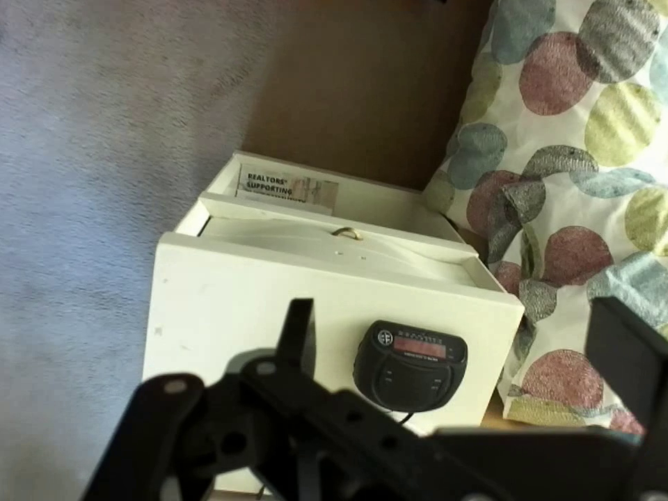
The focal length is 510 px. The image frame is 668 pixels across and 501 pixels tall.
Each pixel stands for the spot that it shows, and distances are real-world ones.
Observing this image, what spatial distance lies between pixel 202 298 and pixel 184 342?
0.213 feet

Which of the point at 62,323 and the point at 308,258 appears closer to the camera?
the point at 308,258

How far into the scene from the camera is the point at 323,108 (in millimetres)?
1204

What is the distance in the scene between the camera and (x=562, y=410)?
739 mm

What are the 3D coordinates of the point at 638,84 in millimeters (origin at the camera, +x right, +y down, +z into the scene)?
(501, -274, 820)

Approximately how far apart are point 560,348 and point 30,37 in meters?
1.223

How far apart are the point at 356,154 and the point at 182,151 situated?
41.3cm

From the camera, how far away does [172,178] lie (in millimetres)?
1248

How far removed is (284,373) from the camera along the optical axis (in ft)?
0.373

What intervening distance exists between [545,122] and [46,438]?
5.002ft

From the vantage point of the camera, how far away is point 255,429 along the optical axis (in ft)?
0.376

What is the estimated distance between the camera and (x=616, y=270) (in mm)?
741

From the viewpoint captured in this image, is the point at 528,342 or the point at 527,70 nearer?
the point at 528,342

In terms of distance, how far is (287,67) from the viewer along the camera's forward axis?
3.852 feet

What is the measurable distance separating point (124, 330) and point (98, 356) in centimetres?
11.0

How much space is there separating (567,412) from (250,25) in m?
0.995

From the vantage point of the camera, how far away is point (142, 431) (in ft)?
0.313

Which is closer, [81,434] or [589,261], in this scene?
[589,261]

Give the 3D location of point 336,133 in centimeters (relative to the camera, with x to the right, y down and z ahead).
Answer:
(0.7, -28.1, 122.3)

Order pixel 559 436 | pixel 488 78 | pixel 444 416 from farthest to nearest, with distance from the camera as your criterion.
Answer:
pixel 488 78 > pixel 444 416 > pixel 559 436

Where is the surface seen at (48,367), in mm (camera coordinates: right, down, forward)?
(-764, 315, 1404)

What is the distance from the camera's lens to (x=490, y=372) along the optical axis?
671 mm

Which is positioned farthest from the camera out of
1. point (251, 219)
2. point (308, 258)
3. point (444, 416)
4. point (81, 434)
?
point (81, 434)
